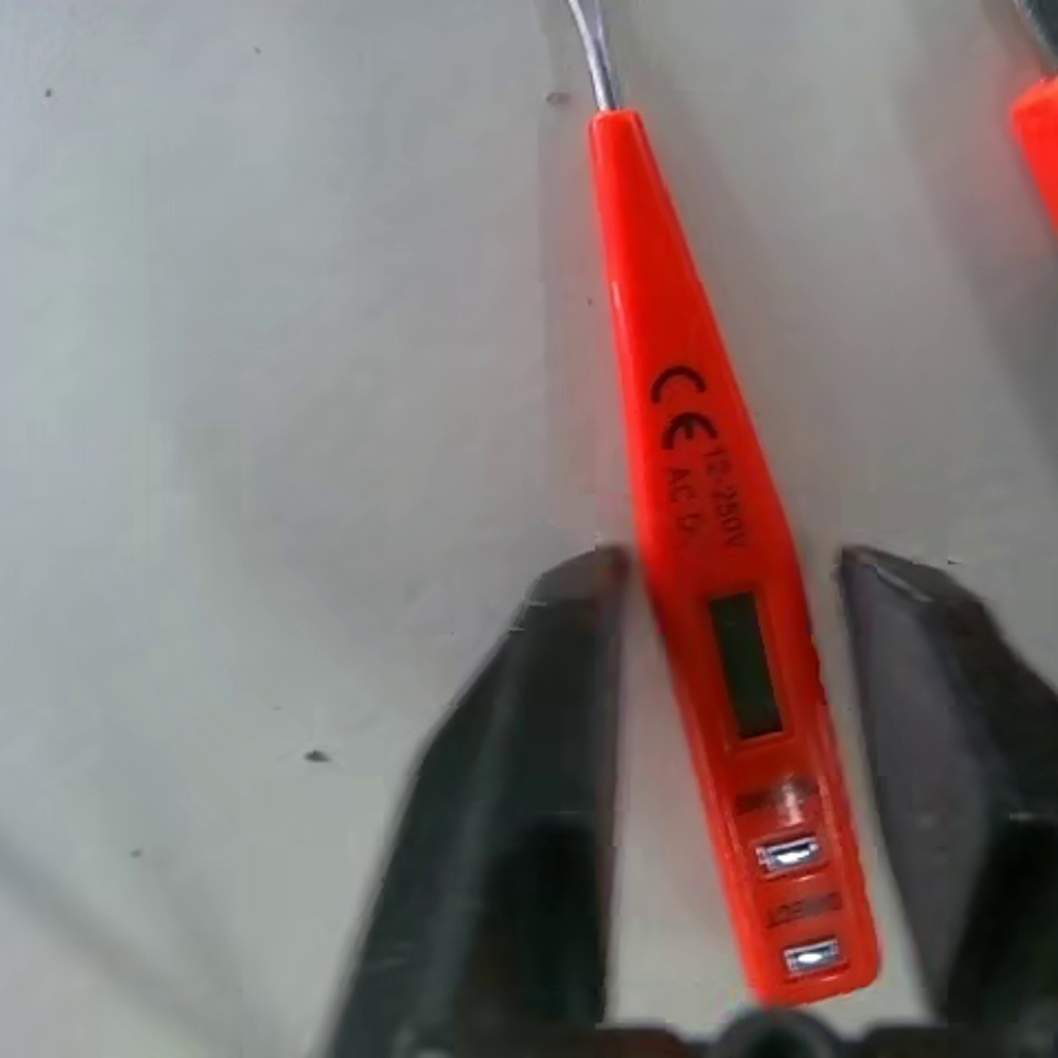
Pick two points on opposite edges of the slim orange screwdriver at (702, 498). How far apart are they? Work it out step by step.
Physical size ≈ 1.7 cm
Edge pixels: (633, 516), (771, 481)
Size in the image = √((771 - 633)² + (516 - 481)²) = 142 px
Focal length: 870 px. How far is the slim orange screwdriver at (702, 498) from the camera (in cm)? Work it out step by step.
Distance = focal length · physical size / size in the image = 870 · 1.7 / 142 = 10.4 cm
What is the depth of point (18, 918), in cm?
11.2
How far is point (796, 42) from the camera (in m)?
0.094
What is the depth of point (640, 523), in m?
0.101
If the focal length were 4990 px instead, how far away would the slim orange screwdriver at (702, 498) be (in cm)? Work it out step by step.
Distance = focal length · physical size / size in the image = 4990 · 1.7 / 142 = 59.7 cm
